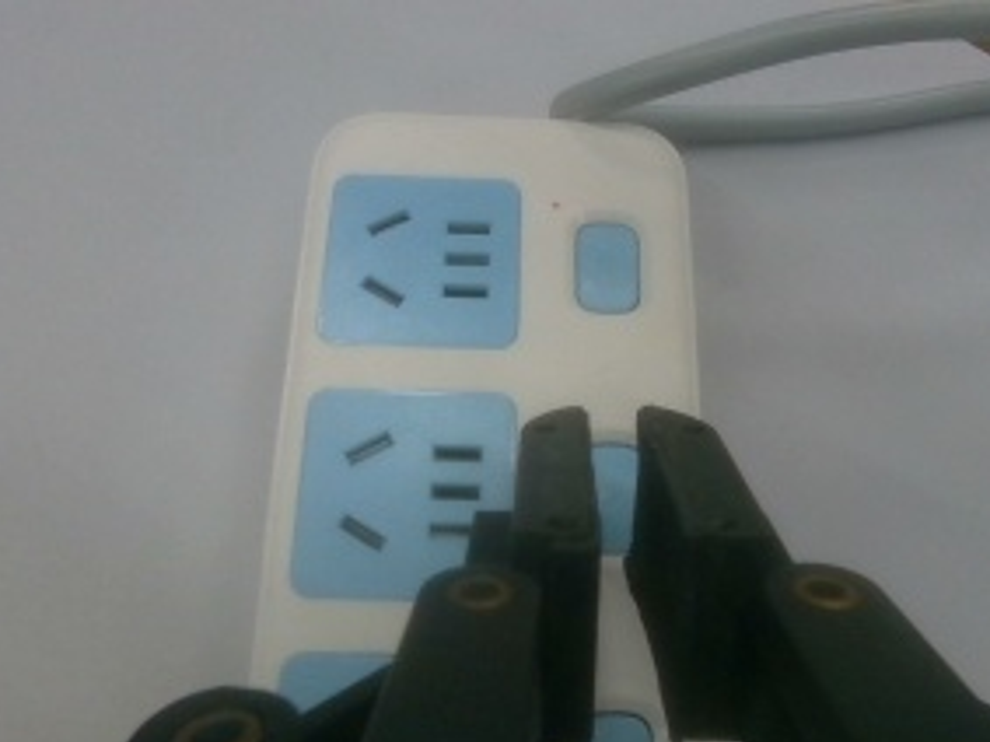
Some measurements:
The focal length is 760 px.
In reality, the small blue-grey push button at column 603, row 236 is 1.1 cm wide.
